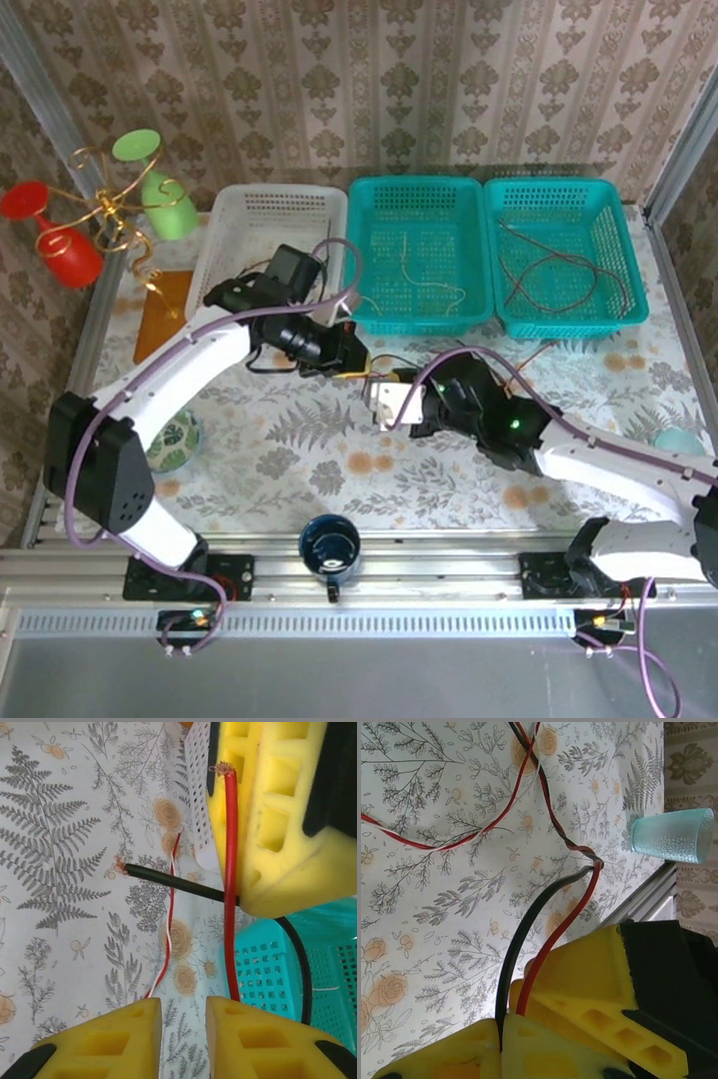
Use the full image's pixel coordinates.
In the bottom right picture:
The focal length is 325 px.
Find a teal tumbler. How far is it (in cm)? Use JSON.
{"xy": [673, 835], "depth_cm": 45.3}
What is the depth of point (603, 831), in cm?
44.8
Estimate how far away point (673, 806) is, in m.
0.620
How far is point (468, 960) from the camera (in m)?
0.319
